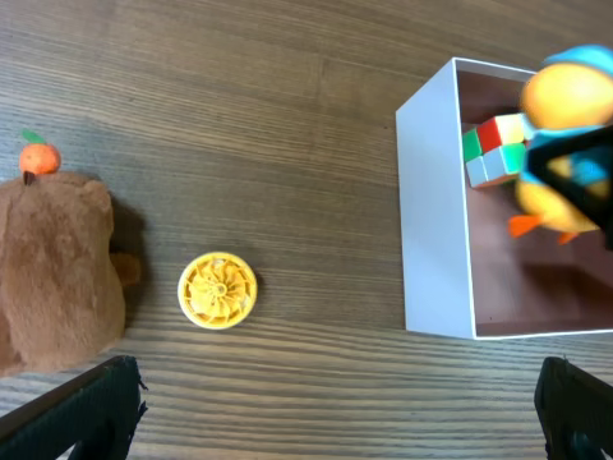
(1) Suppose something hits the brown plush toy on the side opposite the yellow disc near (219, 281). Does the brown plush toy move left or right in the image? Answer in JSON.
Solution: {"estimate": "right"}
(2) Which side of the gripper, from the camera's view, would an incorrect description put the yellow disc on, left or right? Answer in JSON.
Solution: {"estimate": "right"}
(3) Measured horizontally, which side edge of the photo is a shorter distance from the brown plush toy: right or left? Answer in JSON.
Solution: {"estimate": "left"}
